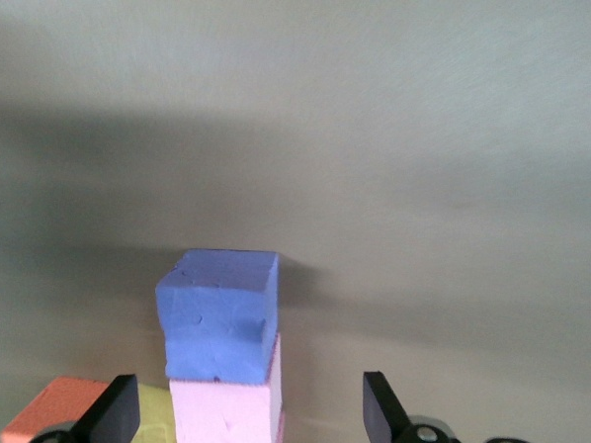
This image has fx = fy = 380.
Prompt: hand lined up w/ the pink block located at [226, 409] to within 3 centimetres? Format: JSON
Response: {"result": false}

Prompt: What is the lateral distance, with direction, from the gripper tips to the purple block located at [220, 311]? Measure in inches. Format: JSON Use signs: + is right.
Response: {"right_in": -0.7}

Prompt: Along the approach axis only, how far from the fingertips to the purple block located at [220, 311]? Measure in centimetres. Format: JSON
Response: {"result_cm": 4.4}

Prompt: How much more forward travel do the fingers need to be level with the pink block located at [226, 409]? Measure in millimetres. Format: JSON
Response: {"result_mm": 57}

